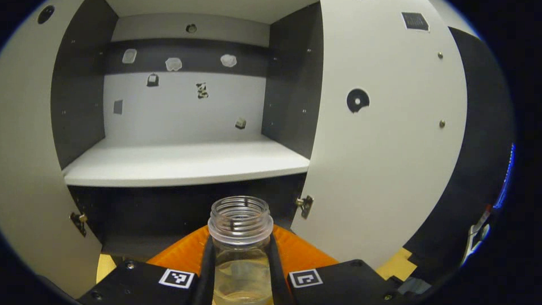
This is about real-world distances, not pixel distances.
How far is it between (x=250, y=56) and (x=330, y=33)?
0.282 m

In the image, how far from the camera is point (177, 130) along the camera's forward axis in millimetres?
452

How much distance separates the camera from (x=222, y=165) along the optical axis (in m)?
0.291

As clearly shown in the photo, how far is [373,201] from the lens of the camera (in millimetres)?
226

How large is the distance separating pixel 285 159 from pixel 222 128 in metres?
0.249

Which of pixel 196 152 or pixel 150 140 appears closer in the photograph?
pixel 196 152

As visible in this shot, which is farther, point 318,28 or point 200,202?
point 200,202

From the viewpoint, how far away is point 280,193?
0.434 meters

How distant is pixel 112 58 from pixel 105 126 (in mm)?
220

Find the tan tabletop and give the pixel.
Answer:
(105,266)

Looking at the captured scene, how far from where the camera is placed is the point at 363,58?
0.717ft

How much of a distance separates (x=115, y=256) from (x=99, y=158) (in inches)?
8.83

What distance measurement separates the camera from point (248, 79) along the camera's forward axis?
0.494 m

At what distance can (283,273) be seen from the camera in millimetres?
77

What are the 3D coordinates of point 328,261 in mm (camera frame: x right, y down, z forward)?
(38, 74, 88)

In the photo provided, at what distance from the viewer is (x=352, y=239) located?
249 mm

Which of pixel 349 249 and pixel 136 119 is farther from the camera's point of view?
pixel 136 119

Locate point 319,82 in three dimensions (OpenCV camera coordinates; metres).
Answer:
(0.098, -0.150, 0.319)
